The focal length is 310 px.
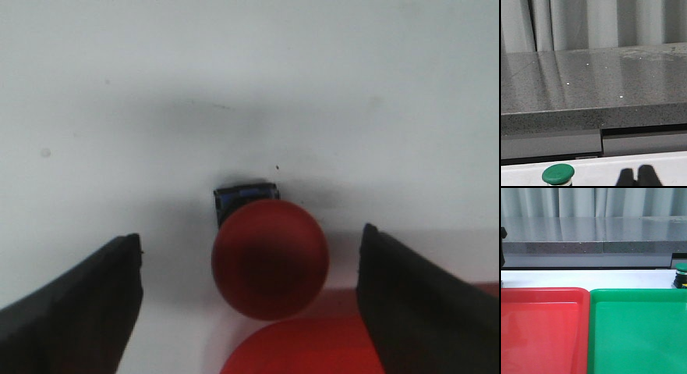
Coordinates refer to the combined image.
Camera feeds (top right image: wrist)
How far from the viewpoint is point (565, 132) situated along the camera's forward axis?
55.8cm

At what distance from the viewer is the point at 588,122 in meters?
0.536

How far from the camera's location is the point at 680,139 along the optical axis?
0.550 metres

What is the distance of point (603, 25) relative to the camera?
1.127 m

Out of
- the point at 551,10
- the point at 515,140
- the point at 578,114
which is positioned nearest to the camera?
the point at 578,114

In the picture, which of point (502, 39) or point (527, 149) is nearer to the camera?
point (527, 149)

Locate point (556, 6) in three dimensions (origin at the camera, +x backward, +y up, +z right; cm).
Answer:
(-108.7, 28.8, -12.0)

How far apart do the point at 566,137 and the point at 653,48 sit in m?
0.585

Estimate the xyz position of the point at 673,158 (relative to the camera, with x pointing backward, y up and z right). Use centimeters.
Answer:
(-53.1, -11.3, 13.7)

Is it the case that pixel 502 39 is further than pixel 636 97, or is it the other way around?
pixel 502 39

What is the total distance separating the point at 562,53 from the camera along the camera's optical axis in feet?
3.501

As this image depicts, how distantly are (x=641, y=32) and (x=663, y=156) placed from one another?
2.268 feet

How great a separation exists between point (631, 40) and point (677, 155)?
27.16 inches

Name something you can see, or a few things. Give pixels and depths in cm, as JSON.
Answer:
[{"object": "grey counter", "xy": [623, 93], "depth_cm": 59.4}]

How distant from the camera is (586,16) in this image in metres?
1.150

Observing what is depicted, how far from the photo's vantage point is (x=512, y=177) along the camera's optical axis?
0.534m

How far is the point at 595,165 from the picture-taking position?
538mm

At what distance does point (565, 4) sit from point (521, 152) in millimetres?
656
